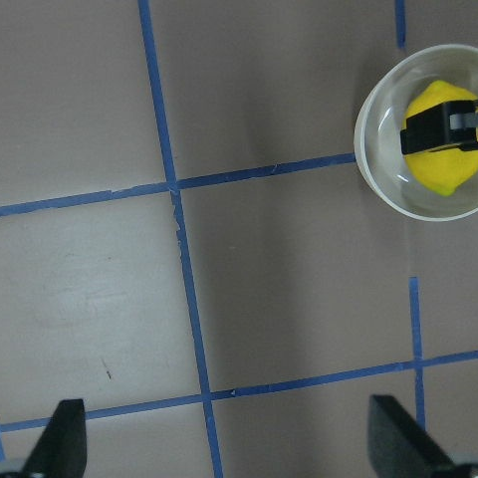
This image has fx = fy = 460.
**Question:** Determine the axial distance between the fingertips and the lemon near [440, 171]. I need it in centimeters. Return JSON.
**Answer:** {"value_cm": 27}

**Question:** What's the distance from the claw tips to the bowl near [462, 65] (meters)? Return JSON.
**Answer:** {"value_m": 0.40}

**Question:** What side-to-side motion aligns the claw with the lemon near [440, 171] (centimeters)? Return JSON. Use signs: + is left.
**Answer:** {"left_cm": -21}

